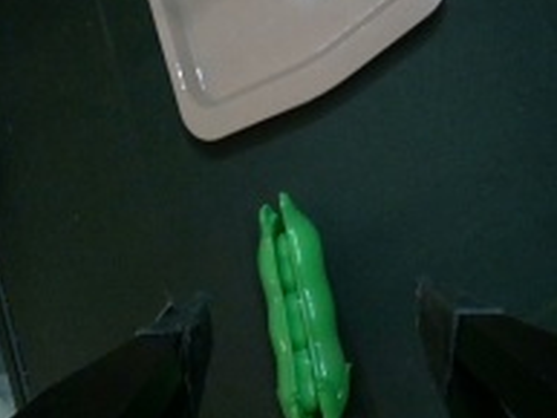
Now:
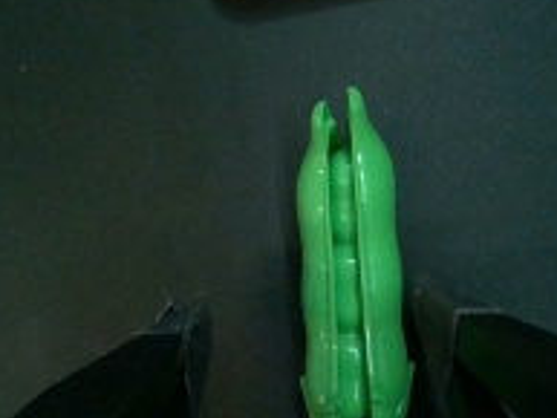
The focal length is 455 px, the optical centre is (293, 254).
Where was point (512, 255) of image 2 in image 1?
[408, 276]
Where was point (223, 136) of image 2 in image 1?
[211, 235]
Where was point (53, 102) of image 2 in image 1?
[96, 234]
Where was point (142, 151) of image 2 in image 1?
[158, 255]
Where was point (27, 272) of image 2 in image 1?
[86, 353]
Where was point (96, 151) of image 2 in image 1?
[128, 261]
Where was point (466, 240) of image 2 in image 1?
[377, 272]
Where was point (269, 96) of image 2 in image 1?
[239, 203]
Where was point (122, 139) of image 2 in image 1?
[144, 250]
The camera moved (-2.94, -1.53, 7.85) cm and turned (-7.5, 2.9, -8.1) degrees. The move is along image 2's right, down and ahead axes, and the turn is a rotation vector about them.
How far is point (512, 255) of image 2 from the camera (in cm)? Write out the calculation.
In image 1: (408, 276)
Lens distortion: small
Without the rotation = (408, 276) rotated by (7.5, -2.9, 8.1) degrees = (384, 231)
Shift in x = 384 - 512 = -128 px
Pixels from centre = 384 - 293 = 91 px
Depth = (focal length × move right - pixels from centre × move ahead) / shift = (455 × (-2.94) - 91 × 7.85) / (-128) = (-1337.7 - 714.35) / (-128) = -2052.05 / (-128) = 16.0 cm
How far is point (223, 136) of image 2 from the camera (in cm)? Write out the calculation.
In image 1: (211, 235)
Lens distortion: small, but non-square pixels can throw off triangulation
Estimated depth ≈ 17.7 cm
